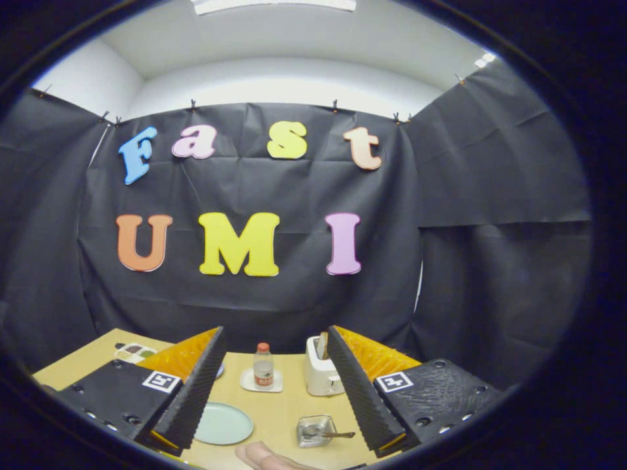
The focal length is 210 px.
> How far does pixel (189, 272) lie from the point of view of this shot in cm?
78.4
> How far is pixel (102, 241) from where the picture was taken in cm?
64.4
> Is pixel (383, 134) set back farther from the camera than pixel (223, 195)? True or false?
True.
> What's the z-distance of pixel (422, 230) from the camera in cm?
93.3
> Estimate the distance that separates pixel (189, 272) and pixel (383, 134). Measure in cm.
128.7
> depth of pixel (292, 141)
Measure in cm.
94.8
